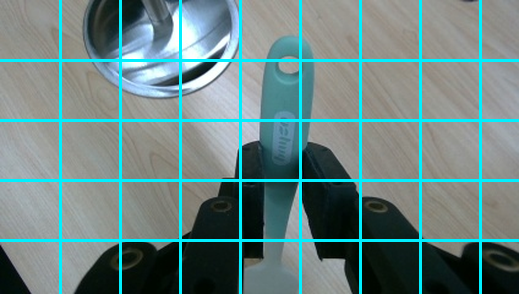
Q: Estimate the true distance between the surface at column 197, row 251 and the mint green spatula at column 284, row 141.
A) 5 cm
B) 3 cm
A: A) 5 cm
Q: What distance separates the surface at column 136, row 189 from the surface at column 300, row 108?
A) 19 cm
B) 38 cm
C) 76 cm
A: A) 19 cm
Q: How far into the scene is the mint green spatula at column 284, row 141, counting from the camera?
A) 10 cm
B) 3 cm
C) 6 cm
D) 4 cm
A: A) 10 cm
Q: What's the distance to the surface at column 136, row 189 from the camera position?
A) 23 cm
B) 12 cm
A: A) 23 cm
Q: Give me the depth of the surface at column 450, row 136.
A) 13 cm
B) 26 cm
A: B) 26 cm
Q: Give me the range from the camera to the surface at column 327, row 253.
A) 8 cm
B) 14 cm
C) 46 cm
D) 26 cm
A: A) 8 cm
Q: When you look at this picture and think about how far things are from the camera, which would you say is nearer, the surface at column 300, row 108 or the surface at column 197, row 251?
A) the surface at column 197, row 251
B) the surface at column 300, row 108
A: A) the surface at column 197, row 251
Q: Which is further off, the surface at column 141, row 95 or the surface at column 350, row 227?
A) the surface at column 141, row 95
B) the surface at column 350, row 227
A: A) the surface at column 141, row 95
